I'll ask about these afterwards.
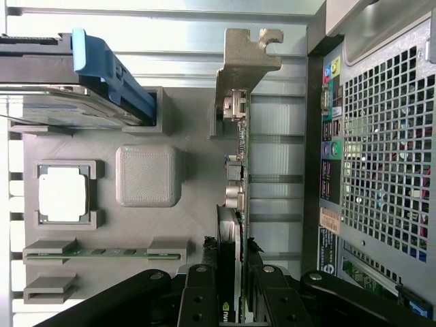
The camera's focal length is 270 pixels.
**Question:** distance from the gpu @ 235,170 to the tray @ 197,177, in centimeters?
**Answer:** It comes to 11.8 cm.

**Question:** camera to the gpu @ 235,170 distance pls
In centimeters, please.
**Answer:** 15.0 cm.

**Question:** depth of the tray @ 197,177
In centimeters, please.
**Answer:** The tray @ 197,177 sits about 26.4 cm away.

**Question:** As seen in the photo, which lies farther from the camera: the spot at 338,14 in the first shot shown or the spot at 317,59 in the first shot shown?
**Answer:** I'd go with the spot at 317,59 in the first shot shown.

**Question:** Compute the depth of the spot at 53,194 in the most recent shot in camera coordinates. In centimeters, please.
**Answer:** Roughly 24.3 cm from the viewpoint.

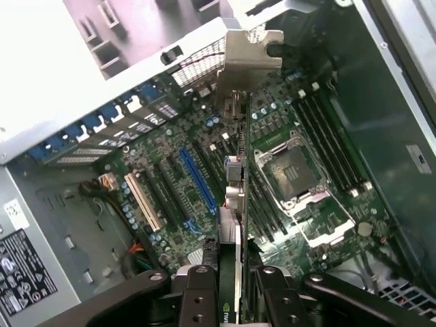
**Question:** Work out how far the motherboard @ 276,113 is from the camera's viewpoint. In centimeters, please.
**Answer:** Depth: 36.5 cm.

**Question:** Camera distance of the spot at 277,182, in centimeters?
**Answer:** Depth: 36.5 cm.

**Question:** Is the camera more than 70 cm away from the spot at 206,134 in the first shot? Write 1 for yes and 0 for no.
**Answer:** 0

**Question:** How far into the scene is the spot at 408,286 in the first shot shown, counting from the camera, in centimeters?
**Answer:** Estimated at 14.1 cm.

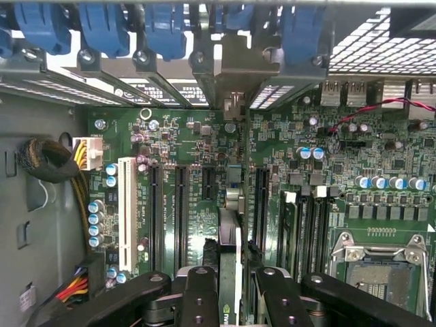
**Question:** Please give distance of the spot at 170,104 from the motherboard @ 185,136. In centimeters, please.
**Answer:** Roughly 2.7 cm in a straight line.

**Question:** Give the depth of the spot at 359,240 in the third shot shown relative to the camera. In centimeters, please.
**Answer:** The spot at 359,240 in the third shot shown sits about 20.9 cm away.

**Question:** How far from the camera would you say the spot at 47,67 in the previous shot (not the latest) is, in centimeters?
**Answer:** The depth is 39.6 cm.

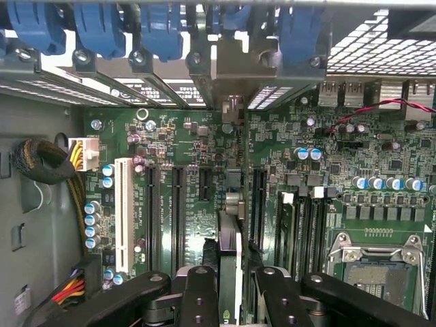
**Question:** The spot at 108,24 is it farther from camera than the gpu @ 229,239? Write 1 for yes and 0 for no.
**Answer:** 0

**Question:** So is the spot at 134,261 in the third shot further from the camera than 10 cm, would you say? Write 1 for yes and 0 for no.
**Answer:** 1

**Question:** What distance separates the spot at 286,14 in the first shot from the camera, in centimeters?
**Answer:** About 26.3 cm.

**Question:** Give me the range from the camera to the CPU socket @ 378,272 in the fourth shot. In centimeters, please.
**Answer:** It's 21.0 cm away.

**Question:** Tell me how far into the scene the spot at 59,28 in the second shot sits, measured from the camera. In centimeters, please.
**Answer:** 39.4 cm.

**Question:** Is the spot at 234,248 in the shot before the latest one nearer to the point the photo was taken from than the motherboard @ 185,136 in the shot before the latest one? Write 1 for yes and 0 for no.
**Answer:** 1

